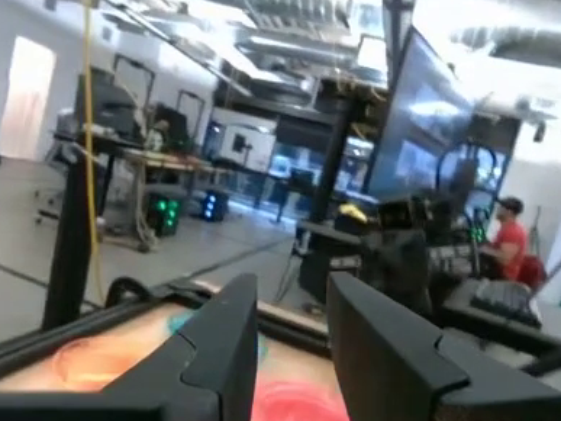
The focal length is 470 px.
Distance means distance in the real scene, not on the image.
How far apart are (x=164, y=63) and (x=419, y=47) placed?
5.119m

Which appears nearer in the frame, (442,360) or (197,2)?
(442,360)

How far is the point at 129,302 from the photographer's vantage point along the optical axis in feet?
2.359

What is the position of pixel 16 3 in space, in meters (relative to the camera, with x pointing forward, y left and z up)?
(5.695, 3.331, 2.611)

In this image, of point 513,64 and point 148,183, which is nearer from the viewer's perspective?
point 513,64

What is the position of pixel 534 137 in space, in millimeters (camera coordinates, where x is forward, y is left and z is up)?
(4964, -2568, 743)

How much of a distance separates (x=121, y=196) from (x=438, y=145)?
4183 millimetres

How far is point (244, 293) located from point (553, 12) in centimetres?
457.6

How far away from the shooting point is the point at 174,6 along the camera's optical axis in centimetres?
554.1

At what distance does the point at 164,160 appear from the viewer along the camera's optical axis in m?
5.157

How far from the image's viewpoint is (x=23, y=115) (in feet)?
19.442

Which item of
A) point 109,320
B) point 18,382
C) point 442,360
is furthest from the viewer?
point 109,320

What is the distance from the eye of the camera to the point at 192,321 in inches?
2.96

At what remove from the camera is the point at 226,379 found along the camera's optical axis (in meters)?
0.061

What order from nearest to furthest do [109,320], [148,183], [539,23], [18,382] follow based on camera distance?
[18,382]
[109,320]
[539,23]
[148,183]

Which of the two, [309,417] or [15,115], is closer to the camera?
[309,417]

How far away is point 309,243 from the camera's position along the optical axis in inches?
54.45

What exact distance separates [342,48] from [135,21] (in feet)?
8.414

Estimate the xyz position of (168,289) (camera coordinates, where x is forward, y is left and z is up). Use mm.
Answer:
(830, 201, -142)

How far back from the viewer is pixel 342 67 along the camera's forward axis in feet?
18.652

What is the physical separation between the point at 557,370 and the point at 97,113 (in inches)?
200.21

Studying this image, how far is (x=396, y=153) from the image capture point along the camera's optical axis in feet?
4.337

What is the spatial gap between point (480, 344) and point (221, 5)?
15.921 ft
